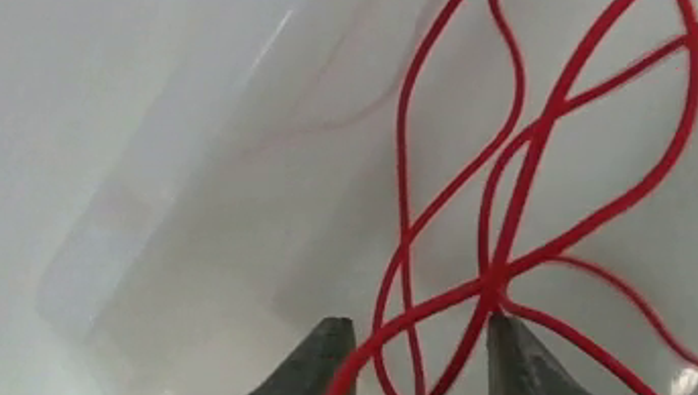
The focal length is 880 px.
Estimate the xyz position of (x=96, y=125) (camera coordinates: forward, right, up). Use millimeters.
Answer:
(197, -54, 15)

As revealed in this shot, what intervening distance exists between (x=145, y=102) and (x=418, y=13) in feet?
0.203

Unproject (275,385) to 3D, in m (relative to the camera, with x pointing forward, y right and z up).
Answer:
(0.109, -0.009, -0.023)

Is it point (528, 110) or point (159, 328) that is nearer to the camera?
point (528, 110)

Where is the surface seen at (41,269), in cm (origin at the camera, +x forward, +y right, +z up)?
(20.4, -6.8, -1.7)

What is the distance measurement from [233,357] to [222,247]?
24mm

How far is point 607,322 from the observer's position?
0.559 feet

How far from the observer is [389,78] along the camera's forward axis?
0.178 m

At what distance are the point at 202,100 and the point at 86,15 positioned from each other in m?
0.032

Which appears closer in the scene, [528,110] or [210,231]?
[528,110]

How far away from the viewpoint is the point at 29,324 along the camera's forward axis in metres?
0.206

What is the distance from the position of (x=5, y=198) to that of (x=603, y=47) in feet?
0.441

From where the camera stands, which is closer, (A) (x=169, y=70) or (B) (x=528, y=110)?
(B) (x=528, y=110)

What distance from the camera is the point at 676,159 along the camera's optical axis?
0.164 m

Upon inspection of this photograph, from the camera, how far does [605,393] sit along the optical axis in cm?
17.1

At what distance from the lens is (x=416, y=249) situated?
0.179m

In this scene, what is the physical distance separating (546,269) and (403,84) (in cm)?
4.7

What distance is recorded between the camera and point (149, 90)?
0.193 m

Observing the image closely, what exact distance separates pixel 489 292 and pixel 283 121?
0.181 feet

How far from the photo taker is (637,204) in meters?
0.167

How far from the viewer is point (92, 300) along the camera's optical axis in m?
0.201
